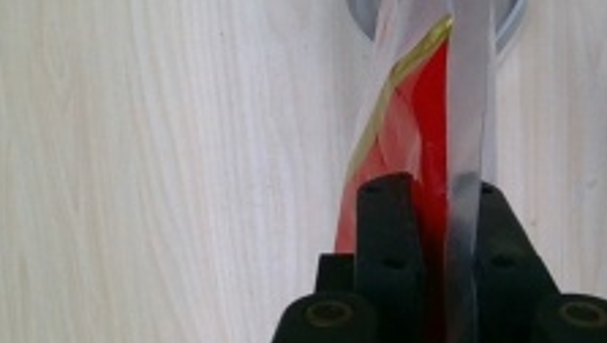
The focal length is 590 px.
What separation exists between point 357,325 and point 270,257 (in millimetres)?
344

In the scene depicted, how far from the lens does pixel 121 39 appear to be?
0.440 meters

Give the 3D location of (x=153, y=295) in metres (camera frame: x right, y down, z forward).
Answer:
(-0.109, 0.092, 0.447)

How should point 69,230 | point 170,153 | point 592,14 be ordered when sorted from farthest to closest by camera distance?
point 69,230 > point 170,153 > point 592,14

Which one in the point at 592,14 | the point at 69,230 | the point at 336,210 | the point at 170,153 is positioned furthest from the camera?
the point at 69,230

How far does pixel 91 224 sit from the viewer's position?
46.0 cm

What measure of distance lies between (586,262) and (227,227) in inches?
9.52

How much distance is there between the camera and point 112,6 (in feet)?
1.443

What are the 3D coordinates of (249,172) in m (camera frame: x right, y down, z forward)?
(-0.036, 0.002, 0.414)

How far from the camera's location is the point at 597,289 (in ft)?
1.123

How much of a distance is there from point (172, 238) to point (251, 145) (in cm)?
9.2

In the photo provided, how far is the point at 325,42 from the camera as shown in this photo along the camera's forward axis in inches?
15.36

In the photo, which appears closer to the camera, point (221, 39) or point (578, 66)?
point (578, 66)

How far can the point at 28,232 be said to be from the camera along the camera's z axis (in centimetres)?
47.9

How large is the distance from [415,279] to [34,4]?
451 mm

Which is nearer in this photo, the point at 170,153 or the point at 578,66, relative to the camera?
the point at 578,66

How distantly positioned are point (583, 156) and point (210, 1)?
0.860ft

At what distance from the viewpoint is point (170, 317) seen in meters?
0.444

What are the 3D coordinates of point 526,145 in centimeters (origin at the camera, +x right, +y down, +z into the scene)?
(13.8, -1.6, 35.1)

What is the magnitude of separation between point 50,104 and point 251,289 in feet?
0.660

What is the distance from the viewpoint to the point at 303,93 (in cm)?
39.8

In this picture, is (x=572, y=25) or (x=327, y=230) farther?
(x=327, y=230)

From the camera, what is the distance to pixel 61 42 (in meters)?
0.456
